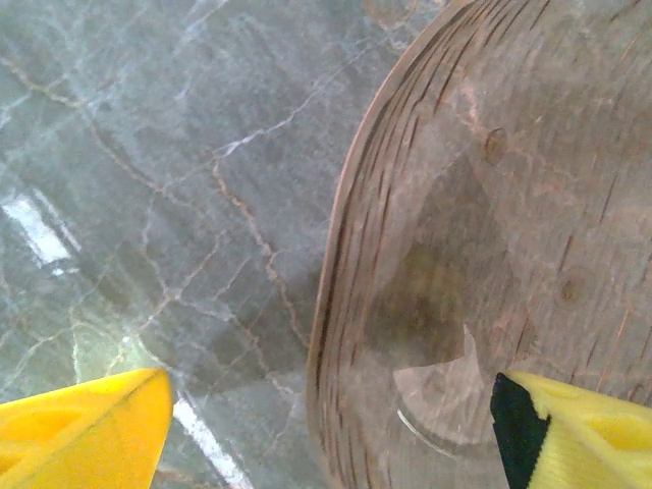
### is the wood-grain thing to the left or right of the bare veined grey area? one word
Right

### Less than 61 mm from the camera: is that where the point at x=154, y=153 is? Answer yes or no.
No.

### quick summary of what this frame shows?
A glossy brown wood-grain item with a curved edge next to a veined grey marble-look surface, with two yellow gripper fingers at the bottom.

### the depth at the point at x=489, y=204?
97 mm.

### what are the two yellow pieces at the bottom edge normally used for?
They're used to grip and pick up objects.

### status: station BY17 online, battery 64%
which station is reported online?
Station BY17 is online.

